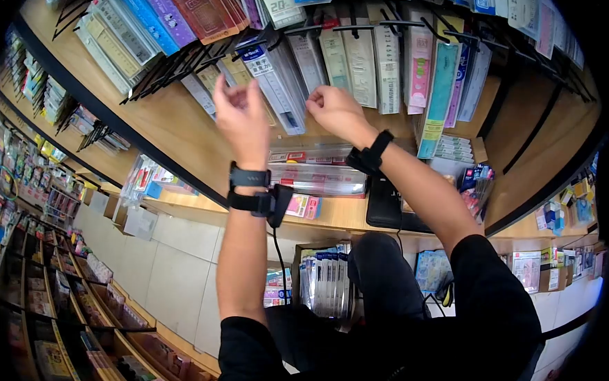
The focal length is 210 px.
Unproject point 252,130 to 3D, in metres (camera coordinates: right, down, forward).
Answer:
(-0.068, -0.080, 0.269)

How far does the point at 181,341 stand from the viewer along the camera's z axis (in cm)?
93.6

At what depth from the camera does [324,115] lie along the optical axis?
0.329m

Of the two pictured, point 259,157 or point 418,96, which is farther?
point 418,96

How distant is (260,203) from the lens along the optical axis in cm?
29.0

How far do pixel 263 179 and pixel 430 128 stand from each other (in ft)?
1.215

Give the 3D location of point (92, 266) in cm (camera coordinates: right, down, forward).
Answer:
(-229.3, 83.4, 133.7)

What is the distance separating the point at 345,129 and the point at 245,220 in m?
0.200

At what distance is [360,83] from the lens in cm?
38.7

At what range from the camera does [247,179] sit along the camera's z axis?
0.924 feet

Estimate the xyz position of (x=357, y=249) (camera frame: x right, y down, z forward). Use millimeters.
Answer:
(151, 164, 574)

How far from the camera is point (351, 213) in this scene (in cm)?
65.6

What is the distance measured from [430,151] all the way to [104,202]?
2331 millimetres

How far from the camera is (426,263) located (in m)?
0.853

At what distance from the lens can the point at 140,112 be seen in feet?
1.185

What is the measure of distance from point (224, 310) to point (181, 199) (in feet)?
2.554

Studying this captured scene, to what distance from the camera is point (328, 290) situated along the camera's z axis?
0.749 meters

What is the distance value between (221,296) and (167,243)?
1.297m

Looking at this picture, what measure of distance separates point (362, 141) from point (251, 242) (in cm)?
22.1

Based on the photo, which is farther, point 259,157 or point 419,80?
point 419,80
